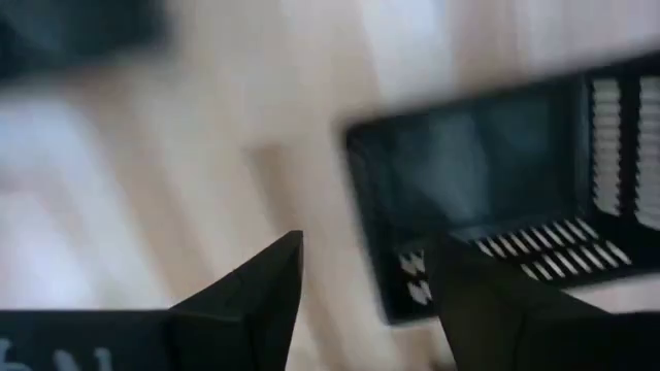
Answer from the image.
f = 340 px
Forward gap along the approach axis between gripper tips and the black basket @ (517, 169), in centimeters?
Answer: 10.7 centimeters.
is the gripper right of the black basket @ (517, 169)
Reply YES or NO.
Answer: NO.
